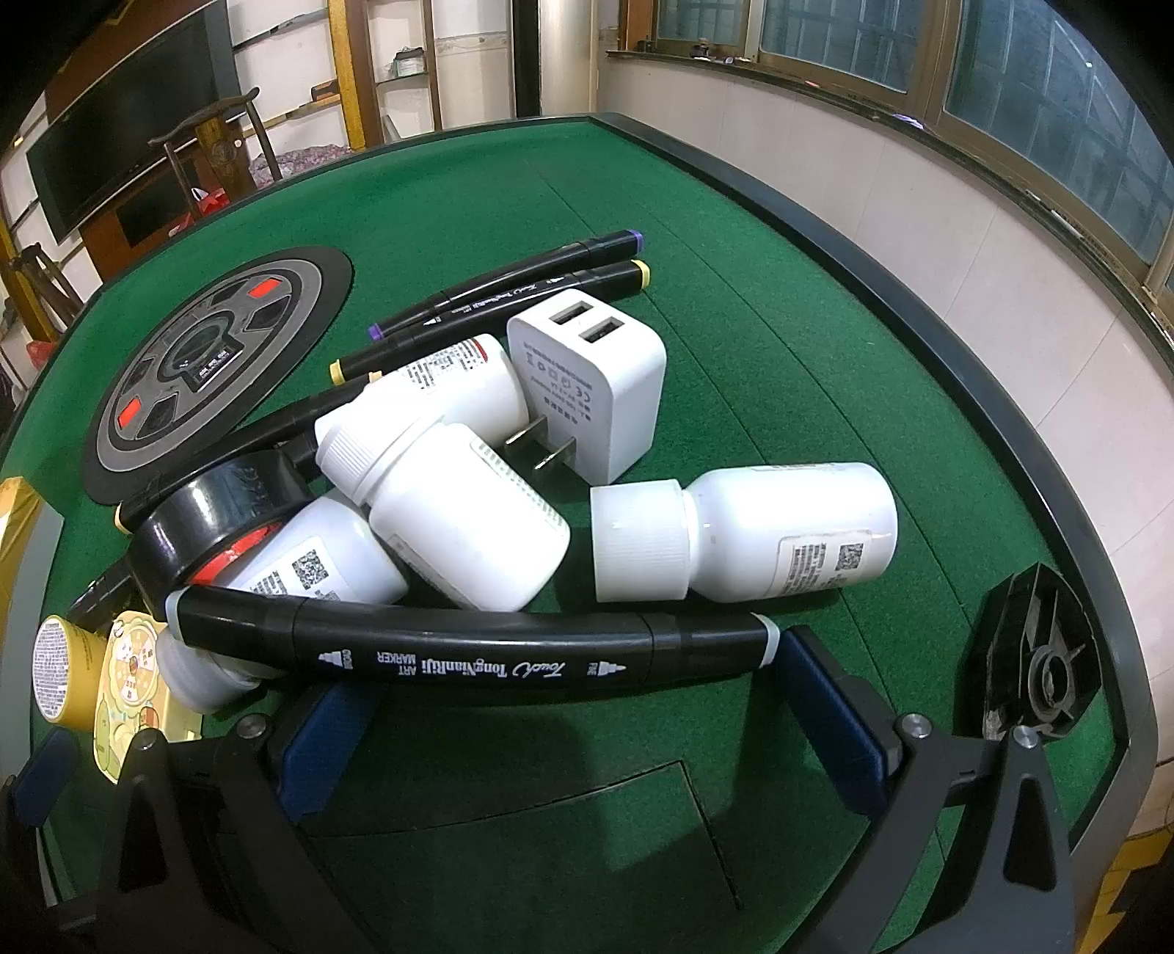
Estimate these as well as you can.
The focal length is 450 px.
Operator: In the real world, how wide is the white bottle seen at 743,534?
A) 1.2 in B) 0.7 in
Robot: A)
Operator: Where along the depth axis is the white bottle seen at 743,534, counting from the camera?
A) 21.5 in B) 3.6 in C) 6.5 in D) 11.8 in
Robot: B)
